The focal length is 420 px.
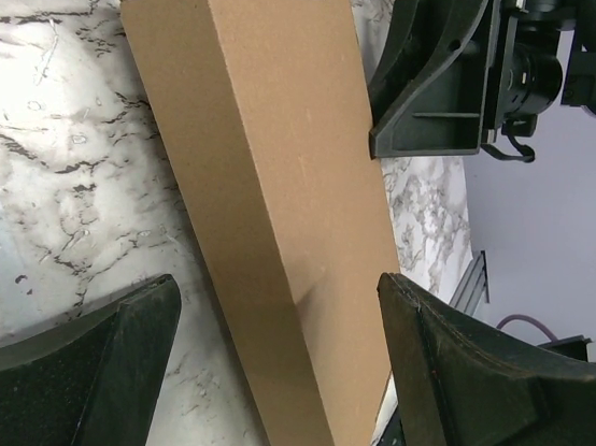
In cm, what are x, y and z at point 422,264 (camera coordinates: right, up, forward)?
(12.3, -4.2, 41.7)

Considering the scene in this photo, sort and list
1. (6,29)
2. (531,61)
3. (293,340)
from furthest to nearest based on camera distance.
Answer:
(531,61), (293,340), (6,29)

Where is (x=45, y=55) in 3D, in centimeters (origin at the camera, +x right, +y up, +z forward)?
(-7.1, 4.7, 11.8)

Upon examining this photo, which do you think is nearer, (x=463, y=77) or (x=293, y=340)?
(x=293, y=340)

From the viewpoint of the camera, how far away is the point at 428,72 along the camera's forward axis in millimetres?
239

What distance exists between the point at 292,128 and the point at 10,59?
0.084m

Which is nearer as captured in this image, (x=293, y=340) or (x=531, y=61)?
(x=293, y=340)

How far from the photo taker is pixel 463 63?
0.252m

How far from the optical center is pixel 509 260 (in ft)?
2.146

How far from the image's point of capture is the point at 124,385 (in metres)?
0.101

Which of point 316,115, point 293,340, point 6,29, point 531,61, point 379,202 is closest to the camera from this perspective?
point 6,29

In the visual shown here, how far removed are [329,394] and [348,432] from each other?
25 millimetres

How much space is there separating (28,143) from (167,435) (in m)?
0.107

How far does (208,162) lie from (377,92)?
0.157m

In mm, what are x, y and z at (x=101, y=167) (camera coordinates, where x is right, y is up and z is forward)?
(-61, 17, 131)

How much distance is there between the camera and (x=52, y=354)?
0.077 m

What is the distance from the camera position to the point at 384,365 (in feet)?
0.714

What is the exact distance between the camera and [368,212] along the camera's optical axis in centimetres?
21.8

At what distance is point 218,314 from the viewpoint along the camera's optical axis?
17.2cm

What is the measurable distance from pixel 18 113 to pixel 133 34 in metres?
0.039

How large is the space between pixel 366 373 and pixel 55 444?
14.5cm

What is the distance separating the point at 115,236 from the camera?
0.439 ft

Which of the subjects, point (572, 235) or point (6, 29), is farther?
point (572, 235)
